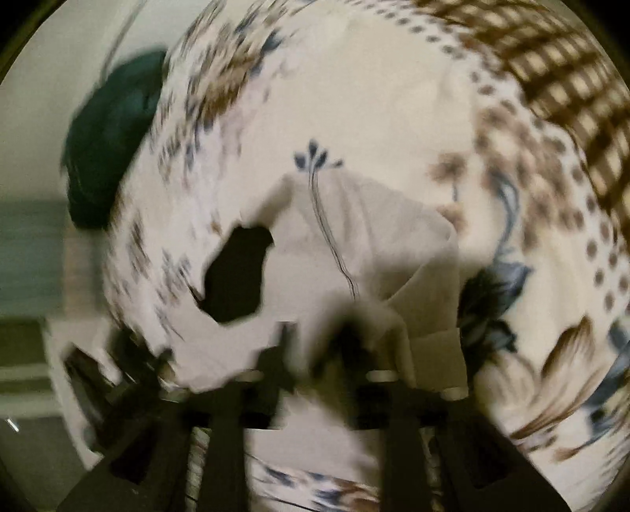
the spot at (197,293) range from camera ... 31.9 cm
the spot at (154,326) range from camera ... 47.7 cm
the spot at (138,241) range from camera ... 54.2 cm
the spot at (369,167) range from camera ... 16.2 cm
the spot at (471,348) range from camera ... 12.2 cm
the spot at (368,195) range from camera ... 15.9 cm
